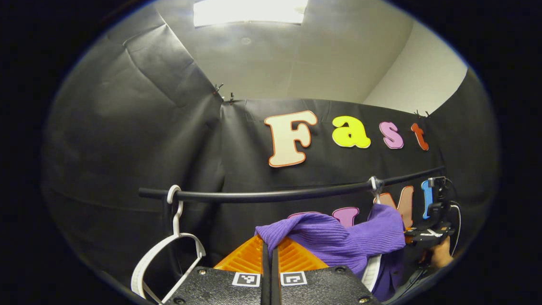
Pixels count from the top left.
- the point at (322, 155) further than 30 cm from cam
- yep
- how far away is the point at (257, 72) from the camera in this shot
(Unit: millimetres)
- Maybe 1619 mm.
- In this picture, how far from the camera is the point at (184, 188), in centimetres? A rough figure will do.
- 38 cm or so.
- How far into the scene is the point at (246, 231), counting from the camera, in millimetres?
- That's 490 mm.
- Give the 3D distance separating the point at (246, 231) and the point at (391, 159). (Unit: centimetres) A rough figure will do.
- Roughly 81 cm in a straight line.
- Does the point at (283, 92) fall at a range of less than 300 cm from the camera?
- yep
